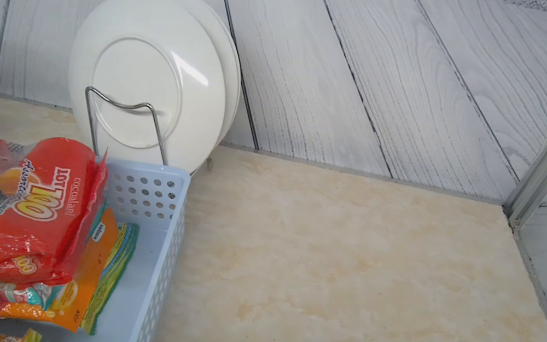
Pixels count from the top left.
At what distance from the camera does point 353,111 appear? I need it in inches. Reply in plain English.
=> The z-distance from the camera to point 353,111 is 21.4 inches.
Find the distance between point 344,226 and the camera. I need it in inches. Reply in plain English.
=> Point 344,226 is at a depth of 19.0 inches.
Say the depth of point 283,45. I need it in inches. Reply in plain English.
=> The camera sees point 283,45 at a depth of 20.4 inches.
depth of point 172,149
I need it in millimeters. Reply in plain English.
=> Looking through the camera, point 172,149 is about 422 millimeters away.
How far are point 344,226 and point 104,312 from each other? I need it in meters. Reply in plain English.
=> A string stretched from point 344,226 to point 104,312 would measure 0.296 meters.
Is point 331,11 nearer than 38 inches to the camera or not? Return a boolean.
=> True
